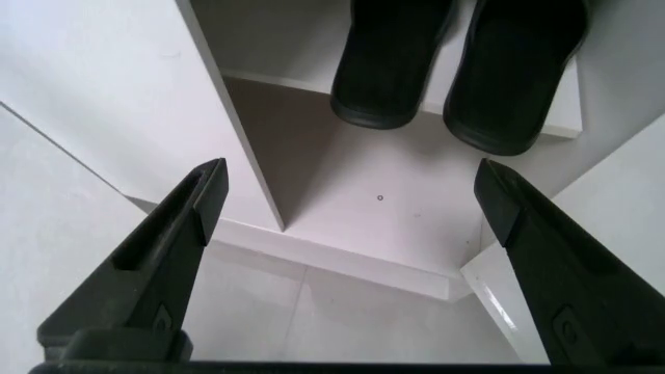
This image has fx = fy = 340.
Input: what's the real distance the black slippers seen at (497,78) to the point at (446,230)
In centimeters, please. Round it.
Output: 25 cm
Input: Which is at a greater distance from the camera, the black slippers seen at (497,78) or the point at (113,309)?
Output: the black slippers seen at (497,78)
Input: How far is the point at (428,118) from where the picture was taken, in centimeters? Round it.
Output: 55 cm
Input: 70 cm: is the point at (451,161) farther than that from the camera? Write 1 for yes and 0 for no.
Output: 0
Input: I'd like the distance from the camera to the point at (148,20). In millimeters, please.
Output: 200 mm
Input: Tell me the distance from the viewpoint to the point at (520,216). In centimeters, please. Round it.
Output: 10 cm
